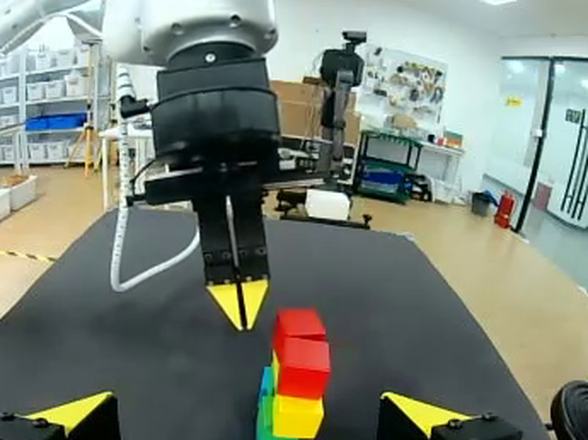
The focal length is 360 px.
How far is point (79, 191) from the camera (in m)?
3.222
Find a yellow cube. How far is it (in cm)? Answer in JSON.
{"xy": [297, 416], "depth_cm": 22.5}
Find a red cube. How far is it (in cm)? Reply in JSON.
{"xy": [302, 357], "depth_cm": 22.7}
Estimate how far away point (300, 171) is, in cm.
22.5
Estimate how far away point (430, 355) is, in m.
0.414
